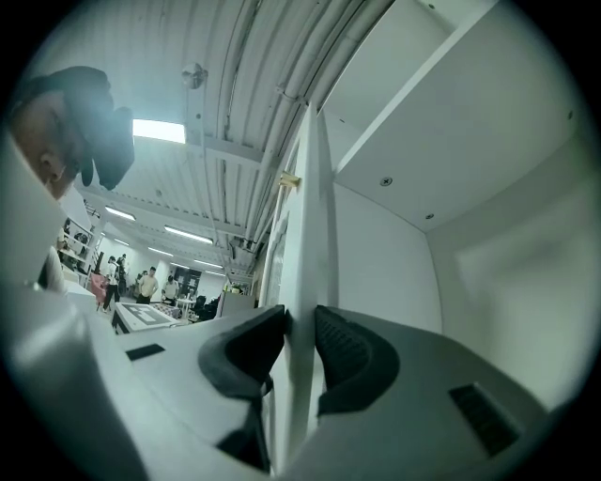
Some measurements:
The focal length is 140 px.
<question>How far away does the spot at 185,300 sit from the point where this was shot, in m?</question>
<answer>3.262 m.</answer>
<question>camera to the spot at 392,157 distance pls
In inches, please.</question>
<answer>4.7 in.</answer>
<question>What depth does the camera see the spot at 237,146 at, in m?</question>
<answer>1.306 m.</answer>
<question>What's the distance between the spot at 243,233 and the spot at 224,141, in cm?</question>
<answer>196.6 cm.</answer>
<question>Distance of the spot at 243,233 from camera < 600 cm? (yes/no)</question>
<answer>Yes.</answer>
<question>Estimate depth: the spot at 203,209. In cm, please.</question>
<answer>241.9 cm.</answer>
